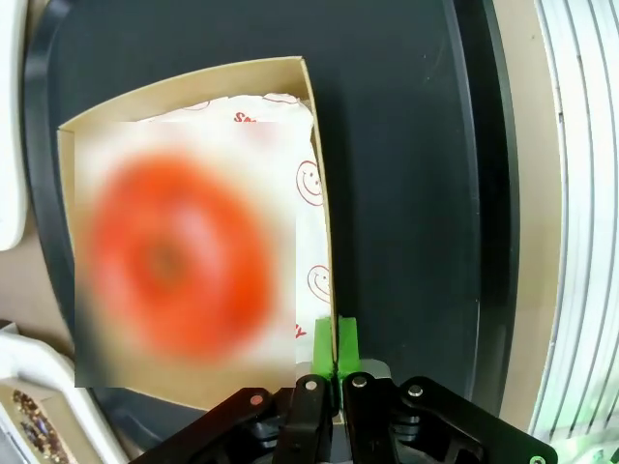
### Distance of the tray near x=406, y=145 relative to the point at x=279, y=133? I need it in cm.
5.3 centimeters

### Give me the range from the camera to the donut near x=175, y=255. I need it in cm.
14.1 centimeters

### distance camera the point at x=163, y=30
I need it in cm.
14.8 centimeters

### If you measured straight from the donut near x=175, y=255 to the point at x=511, y=94 with a ruler, what would you get? I need it in cm.
15.9 centimeters

### Distance of the tray near x=406, y=145 from the lens? I need it in cm.
13.9 centimeters

